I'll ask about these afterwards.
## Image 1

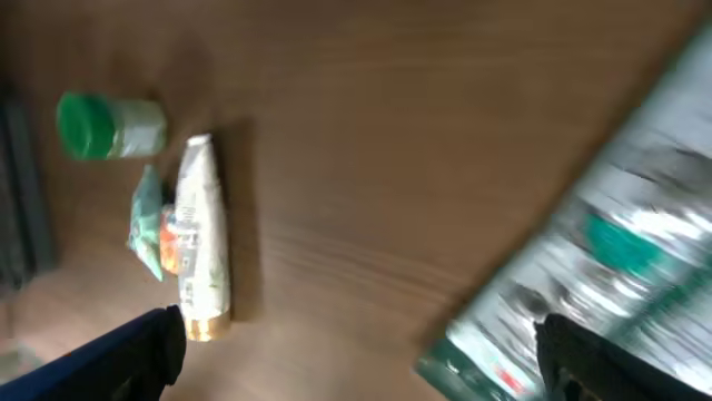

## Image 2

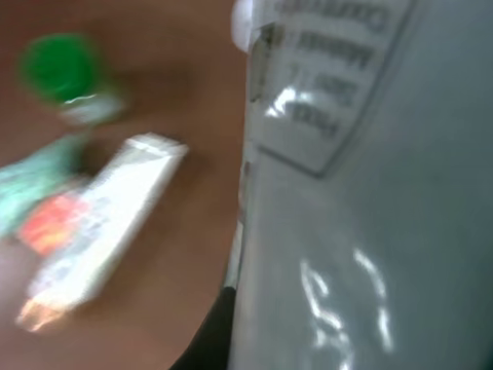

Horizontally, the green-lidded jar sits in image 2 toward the left.
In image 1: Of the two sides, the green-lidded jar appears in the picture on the left.
